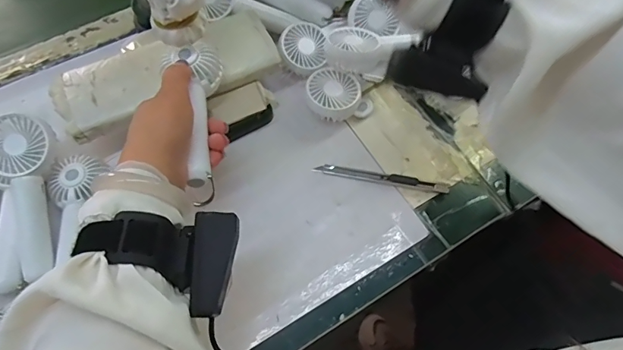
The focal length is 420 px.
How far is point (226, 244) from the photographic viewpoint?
0.986ft

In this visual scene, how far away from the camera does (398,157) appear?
0.442 meters

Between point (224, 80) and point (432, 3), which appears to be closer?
point (432, 3)

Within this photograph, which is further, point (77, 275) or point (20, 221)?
point (20, 221)

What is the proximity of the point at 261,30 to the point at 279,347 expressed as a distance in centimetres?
30.8

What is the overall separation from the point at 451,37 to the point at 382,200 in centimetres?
17.8

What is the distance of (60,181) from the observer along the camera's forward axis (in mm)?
390

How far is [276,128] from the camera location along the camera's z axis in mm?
454

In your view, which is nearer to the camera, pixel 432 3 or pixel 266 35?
pixel 432 3

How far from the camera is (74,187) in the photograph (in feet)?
1.272

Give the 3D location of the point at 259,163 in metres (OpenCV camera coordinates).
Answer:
(-0.053, -0.012, 0.429)

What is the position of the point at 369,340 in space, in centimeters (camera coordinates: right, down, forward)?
(11.6, 33.2, 85.4)

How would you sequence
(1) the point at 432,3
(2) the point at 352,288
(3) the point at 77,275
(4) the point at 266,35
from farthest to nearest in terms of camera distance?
(4) the point at 266,35 → (2) the point at 352,288 → (1) the point at 432,3 → (3) the point at 77,275

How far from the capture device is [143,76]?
1.377 ft

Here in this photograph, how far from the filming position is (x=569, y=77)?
278mm

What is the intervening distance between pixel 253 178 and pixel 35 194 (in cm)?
19.5

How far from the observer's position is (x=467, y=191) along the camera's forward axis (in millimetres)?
428

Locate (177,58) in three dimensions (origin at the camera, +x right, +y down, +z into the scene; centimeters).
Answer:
(-12.3, -10.7, 38.7)

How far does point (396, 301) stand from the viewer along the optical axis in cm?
93.7

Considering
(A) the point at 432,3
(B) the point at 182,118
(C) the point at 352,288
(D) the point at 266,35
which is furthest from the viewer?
(D) the point at 266,35

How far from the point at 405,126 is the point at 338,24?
136mm

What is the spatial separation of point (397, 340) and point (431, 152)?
0.517 metres

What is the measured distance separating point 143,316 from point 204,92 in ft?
0.720
